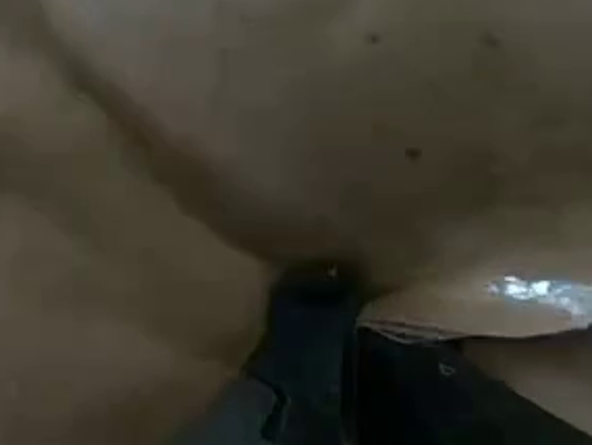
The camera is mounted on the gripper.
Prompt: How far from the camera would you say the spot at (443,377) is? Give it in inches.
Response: I'd say 2.9 inches.

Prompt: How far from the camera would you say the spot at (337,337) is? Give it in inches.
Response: I'd say 3.4 inches.

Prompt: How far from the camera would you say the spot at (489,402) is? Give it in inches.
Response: I'd say 2.7 inches.

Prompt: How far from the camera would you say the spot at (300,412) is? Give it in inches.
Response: I'd say 2.6 inches.

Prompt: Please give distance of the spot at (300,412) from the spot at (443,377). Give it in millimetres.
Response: It comes to 18 millimetres.

